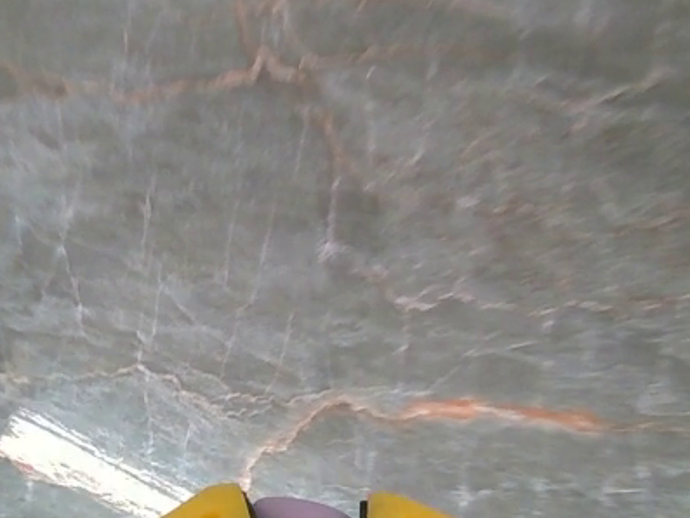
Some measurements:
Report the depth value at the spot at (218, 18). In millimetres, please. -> Estimated at 183 millimetres.
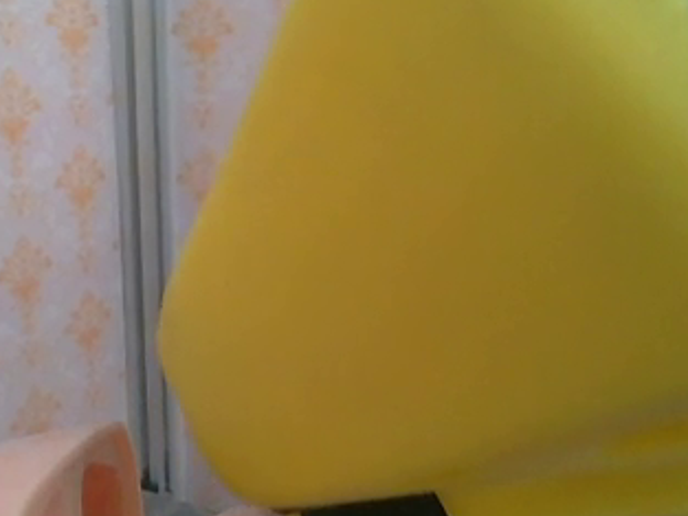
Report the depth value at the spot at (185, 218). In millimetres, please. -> Estimated at 763 millimetres.
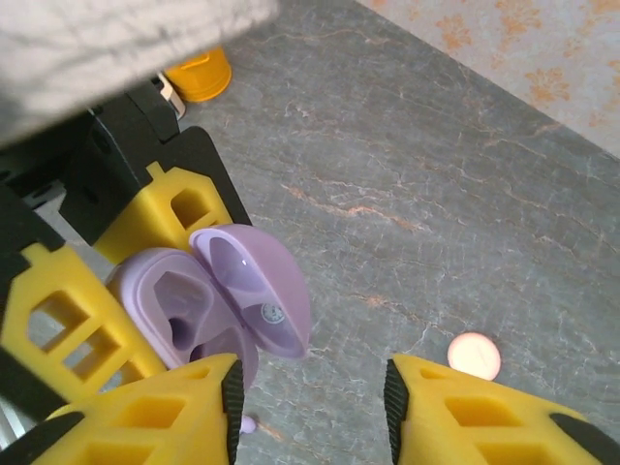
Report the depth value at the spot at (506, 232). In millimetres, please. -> Estimated at 437 millimetres.
